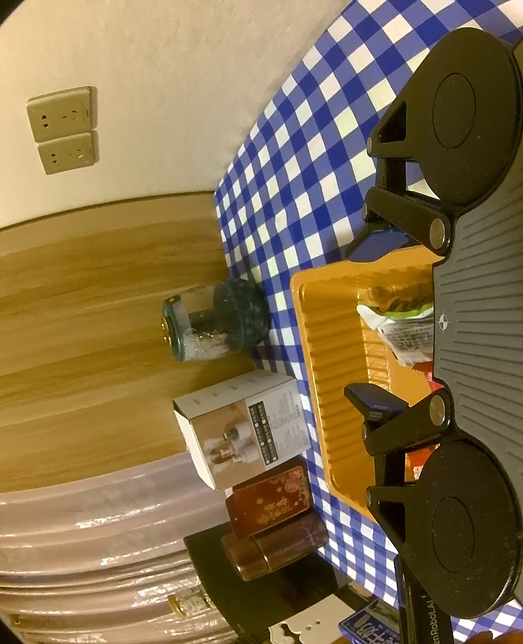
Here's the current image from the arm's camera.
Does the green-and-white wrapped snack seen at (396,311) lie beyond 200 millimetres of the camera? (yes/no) yes
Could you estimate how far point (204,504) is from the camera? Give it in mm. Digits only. 1286
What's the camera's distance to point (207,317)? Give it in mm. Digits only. 442
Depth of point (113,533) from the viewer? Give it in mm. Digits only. 1046
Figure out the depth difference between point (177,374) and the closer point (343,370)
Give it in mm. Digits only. 209
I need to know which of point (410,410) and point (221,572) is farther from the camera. point (221,572)
